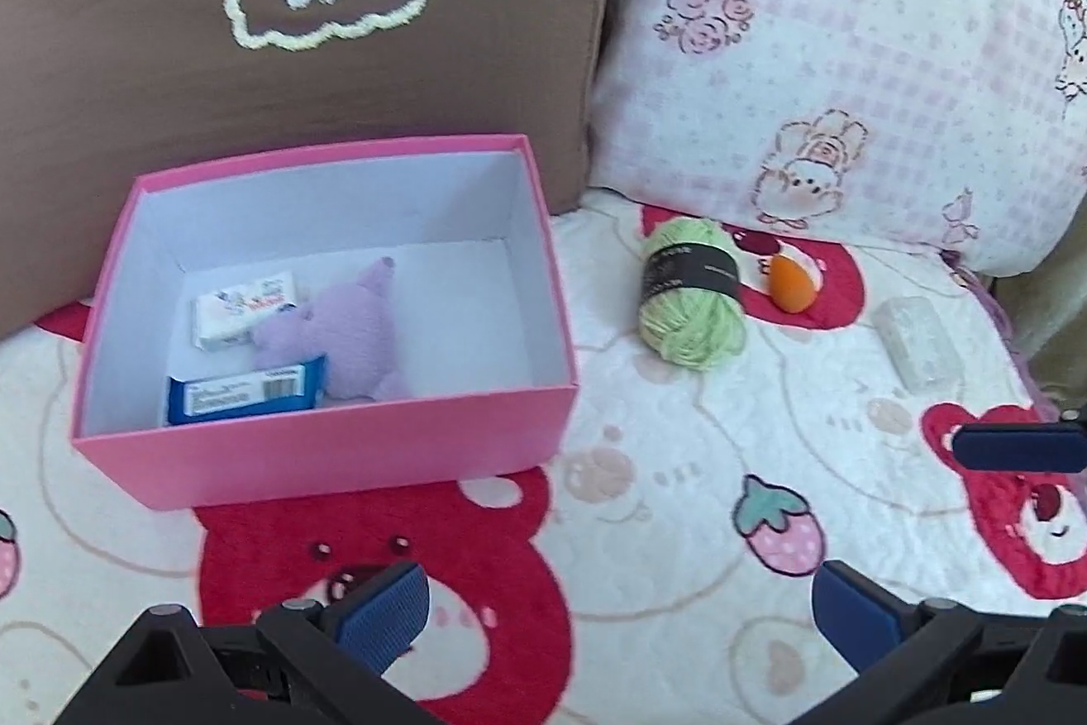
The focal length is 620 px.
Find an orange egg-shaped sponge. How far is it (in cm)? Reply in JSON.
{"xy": [794, 292], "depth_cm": 50.7}
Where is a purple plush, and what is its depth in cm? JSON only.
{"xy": [344, 325], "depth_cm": 36.9}
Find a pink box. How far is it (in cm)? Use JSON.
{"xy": [454, 209], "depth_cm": 43.2}
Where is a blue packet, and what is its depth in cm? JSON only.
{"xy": [288, 388], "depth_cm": 34.3}
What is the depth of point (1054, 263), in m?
0.74
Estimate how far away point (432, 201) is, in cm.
41.7
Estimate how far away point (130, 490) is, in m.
0.28
